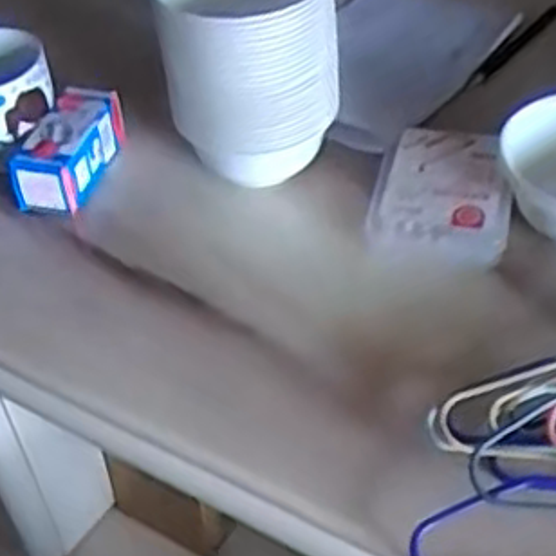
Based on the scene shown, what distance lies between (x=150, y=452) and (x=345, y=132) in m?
0.27

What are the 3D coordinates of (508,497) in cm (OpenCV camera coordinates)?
(11.5, 11.0, 51.5)

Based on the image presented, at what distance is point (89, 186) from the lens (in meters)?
0.71

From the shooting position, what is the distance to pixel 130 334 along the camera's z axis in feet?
2.14

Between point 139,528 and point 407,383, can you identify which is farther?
point 139,528

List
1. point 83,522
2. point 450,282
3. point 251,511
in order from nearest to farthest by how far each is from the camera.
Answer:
point 251,511 < point 450,282 < point 83,522

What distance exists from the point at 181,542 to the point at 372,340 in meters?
0.37

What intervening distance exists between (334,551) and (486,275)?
0.19 meters

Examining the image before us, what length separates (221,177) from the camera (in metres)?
0.69

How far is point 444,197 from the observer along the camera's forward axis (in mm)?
663

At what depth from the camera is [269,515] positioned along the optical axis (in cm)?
56.1

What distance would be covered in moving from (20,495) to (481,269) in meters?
0.41

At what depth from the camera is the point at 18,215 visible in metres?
0.72

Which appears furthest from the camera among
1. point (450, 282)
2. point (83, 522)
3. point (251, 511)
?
point (83, 522)

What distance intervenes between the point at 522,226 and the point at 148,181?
251mm

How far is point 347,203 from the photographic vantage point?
28.30 inches

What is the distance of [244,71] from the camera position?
623 mm

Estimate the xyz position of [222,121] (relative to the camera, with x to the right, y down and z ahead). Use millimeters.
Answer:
(-35, -99, 654)

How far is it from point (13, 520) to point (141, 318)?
28.9 centimetres

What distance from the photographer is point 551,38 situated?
826 mm

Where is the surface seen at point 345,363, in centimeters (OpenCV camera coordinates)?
(4.1, 5.2, 62.5)

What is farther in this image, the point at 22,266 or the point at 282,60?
the point at 22,266

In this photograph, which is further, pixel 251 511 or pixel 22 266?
pixel 22 266
